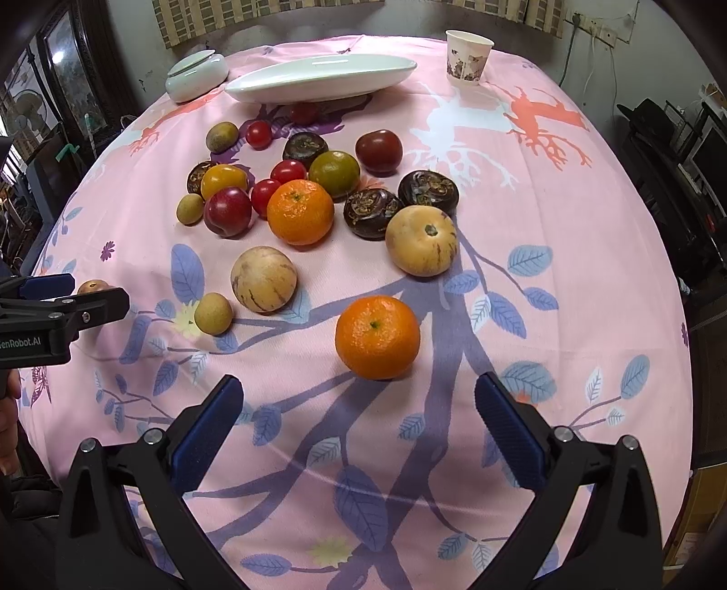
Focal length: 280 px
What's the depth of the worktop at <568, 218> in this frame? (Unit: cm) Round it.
19cm
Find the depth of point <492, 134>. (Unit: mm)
241mm
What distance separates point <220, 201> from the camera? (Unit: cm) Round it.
18cm
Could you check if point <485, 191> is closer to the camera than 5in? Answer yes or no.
no
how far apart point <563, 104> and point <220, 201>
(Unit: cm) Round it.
50cm
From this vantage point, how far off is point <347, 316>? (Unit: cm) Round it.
14cm
